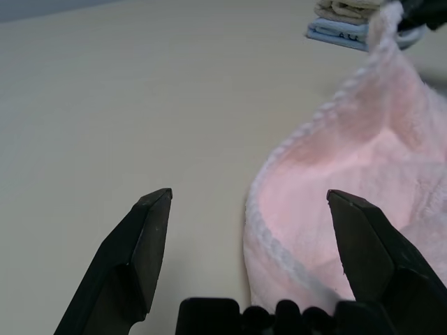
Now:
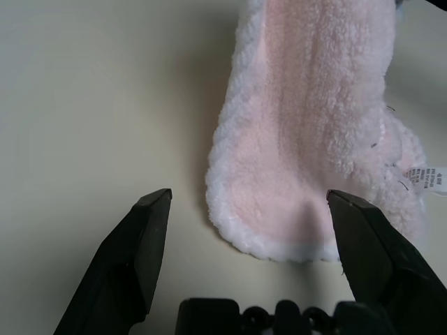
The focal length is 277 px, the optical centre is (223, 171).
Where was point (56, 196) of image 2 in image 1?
[195, 148]
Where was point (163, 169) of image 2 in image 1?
[240, 137]
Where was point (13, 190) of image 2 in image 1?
[180, 147]
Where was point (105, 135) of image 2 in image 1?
[213, 127]
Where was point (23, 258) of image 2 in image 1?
[187, 166]
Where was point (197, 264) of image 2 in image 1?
[256, 169]
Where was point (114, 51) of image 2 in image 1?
[214, 94]
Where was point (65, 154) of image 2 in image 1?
[197, 135]
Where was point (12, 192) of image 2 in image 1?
[180, 148]
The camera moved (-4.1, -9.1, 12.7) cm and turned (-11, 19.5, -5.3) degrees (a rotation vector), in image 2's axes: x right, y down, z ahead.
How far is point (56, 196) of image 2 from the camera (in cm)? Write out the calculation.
In image 1: (195, 148)
Lens distortion: small
Corrected for the turn = (195, 148) rotated by (11, -19.5, 5.3) degrees = (94, 79)
Shift in y = 79 − 196 = -117 px
Pixels from centre = 79 − 171 = -92 px
Depth = (focal length × move down − pixels from centre × move ahead) ÷ shift = (277 × (-9.1) − (-92) × 12.7) ÷ (-117) = (-2520.7 − (-1168.4)) ÷ (-117) = -1352.3 ÷ (-117) = 11.6 cm
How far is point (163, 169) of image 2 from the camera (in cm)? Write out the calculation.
In image 1: (240, 137)
Lens distortion: small
Corrected for the turn = (240, 137) rotated by (11, -19.5, 5.3) degrees = (148, 75)
Shift in y = 75 − 169 = -94 px
Pixels from centre = 75 − 171 = -96 px
Depth = (focal length × move down − pixels from centre × move ahead) ÷ shift = (277 × (-9.1) − (-96) × 12.7) ÷ (-94) = (-2520.7 − (-1219.2)) ÷ (-94) = -1301.5 ÷ (-94) = 13.8 cm
